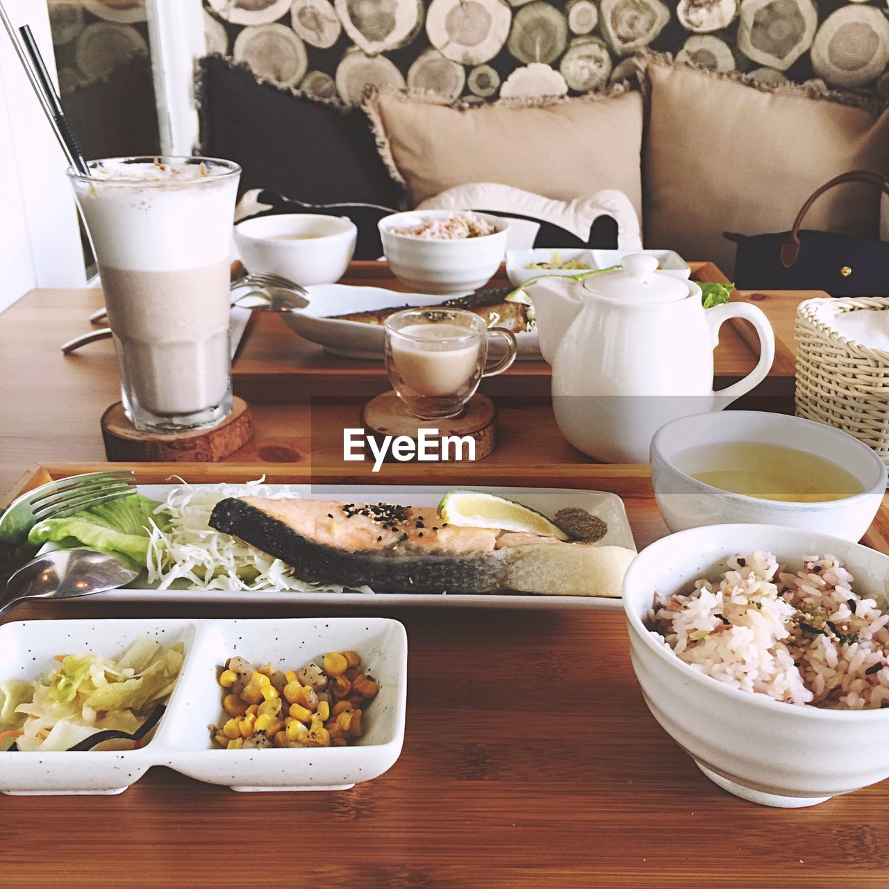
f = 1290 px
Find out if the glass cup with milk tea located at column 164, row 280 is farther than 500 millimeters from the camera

yes

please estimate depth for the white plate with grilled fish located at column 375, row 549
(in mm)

655

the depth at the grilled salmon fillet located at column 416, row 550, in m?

0.653

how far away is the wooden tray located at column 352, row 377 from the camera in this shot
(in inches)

35.1

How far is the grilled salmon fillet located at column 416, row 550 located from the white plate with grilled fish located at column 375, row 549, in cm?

2.1

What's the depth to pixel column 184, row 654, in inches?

23.4

